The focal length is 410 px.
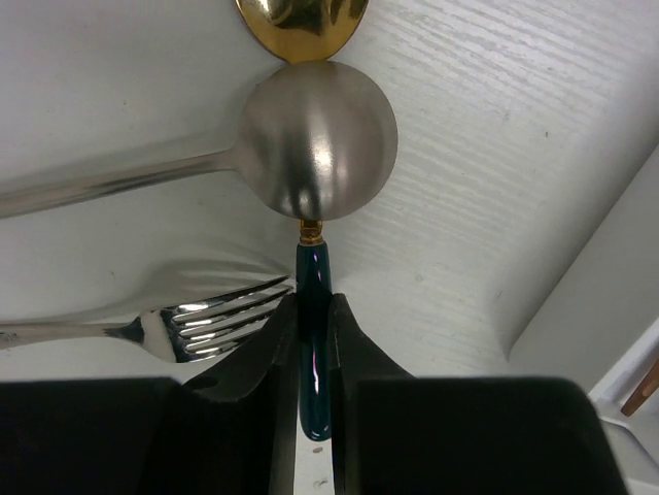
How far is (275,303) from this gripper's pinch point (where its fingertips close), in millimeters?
21

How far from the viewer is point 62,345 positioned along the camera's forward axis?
0.18 meters

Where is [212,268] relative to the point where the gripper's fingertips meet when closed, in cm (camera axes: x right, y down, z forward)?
(-4.1, -1.2, 0.8)

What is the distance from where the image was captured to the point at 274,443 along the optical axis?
79 millimetres

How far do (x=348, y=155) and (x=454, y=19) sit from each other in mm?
51

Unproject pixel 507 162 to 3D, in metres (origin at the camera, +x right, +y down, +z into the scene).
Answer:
(0.060, -0.030, 0.138)

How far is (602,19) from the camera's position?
0.12 m

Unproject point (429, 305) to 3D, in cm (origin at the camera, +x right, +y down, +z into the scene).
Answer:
(4.0, 2.2, 16.6)

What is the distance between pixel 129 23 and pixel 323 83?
0.06 m

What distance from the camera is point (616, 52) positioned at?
12.2 cm

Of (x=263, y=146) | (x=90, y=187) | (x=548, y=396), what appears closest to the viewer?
(x=548, y=396)

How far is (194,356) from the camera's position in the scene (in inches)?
6.30

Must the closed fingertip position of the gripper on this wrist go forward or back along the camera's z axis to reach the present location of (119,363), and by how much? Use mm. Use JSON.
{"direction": "forward", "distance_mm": 31}

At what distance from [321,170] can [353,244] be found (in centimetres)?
4.3

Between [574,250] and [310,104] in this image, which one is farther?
[574,250]

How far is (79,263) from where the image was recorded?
0.513 ft

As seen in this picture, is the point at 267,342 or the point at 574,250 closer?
the point at 267,342

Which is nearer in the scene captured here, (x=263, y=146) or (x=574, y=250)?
(x=263, y=146)

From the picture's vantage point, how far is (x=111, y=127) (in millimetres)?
133

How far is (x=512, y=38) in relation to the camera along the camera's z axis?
0.12 meters

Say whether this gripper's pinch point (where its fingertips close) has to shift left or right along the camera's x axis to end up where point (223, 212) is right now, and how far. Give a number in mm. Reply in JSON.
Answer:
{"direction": "left", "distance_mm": 34}

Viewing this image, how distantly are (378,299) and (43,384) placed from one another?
5.40 inches

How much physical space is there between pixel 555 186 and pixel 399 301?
71 mm

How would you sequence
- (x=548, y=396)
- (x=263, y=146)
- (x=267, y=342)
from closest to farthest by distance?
(x=548, y=396) < (x=267, y=342) < (x=263, y=146)

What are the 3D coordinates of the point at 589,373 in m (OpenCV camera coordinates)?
(0.083, 0.040, 0.130)

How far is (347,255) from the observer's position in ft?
0.51

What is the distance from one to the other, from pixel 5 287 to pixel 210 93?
4.62 inches
